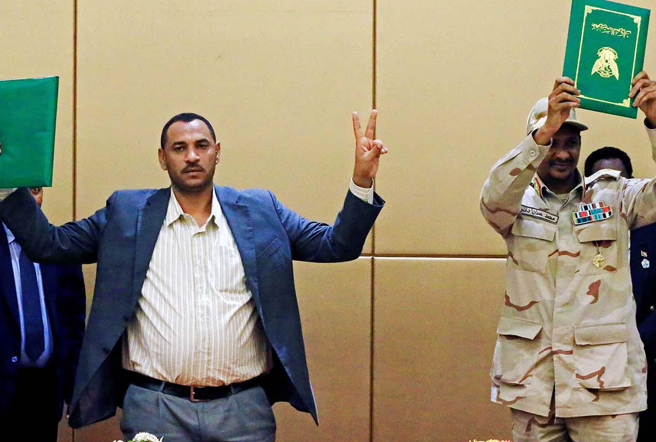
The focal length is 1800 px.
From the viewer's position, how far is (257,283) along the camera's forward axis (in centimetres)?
651

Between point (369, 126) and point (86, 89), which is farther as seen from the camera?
point (86, 89)

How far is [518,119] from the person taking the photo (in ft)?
30.1

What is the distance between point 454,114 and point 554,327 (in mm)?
2932

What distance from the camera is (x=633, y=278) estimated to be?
807 cm

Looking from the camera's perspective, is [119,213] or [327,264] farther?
[327,264]

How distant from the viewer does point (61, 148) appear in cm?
931

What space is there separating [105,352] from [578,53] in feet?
6.49

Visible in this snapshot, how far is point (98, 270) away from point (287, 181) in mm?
2728

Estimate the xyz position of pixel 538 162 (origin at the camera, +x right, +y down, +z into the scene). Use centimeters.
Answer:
(74, -21, 635)

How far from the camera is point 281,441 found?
9.30 m

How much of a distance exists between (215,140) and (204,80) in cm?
242

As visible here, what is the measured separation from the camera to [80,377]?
645 cm

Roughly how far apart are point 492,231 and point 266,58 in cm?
146

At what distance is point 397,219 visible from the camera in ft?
30.3

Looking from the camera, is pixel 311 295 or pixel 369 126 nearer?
pixel 369 126

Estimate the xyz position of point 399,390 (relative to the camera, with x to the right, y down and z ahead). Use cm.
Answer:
(37, 87, 921)

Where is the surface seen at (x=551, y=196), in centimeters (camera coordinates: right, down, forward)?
(84, -9, 678)

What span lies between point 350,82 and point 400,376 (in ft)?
5.01

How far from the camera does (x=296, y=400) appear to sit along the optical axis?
6650mm

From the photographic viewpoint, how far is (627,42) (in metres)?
6.36
